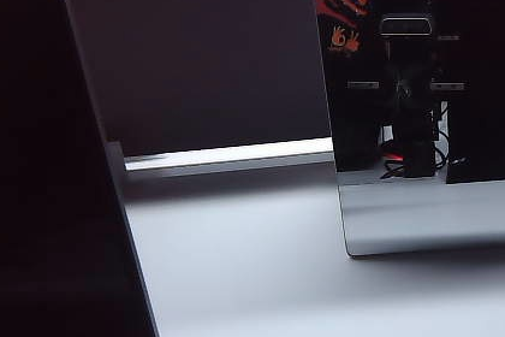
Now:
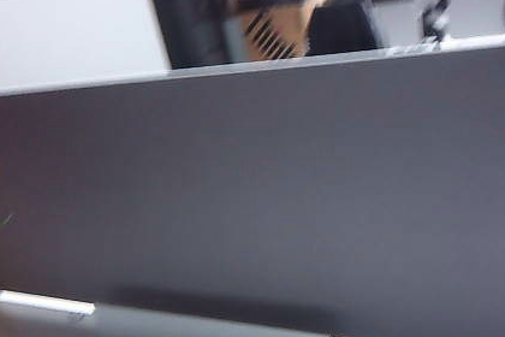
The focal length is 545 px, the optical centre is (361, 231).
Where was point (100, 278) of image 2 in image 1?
out of view
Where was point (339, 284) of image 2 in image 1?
[121, 92]
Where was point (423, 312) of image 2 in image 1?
[207, 104]
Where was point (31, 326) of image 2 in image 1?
out of view
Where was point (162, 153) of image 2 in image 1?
out of view
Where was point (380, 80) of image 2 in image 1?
out of view
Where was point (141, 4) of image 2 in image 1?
out of view
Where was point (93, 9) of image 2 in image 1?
out of view
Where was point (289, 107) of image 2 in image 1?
out of view
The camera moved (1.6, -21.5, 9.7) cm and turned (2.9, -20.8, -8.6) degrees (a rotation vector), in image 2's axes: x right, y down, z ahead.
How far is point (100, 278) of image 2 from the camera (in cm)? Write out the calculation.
In image 1: out of view, so can't triangulate
Estimated depth ≈ 79.7 cm
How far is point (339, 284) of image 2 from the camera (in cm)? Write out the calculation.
In image 1: (121, 92)
Lens distortion: small
With the camera's turn undone = (121, 92) rotated by (-2.9, 20.8, 8.6) degrees = (352, 114)
Parallax in y = 114 − 284 = -170 px
Pixels from centre = 114 − 231 = -117 px
Depth = (focal length × move down − pixels from centre × move ahead) / parallax = (545 × (-21.5) − (-117) × 9.7) / (-170) = (-11717.5 − (-1134.9)) / (-170) = -10582.6 / (-170) = 62.3 cm
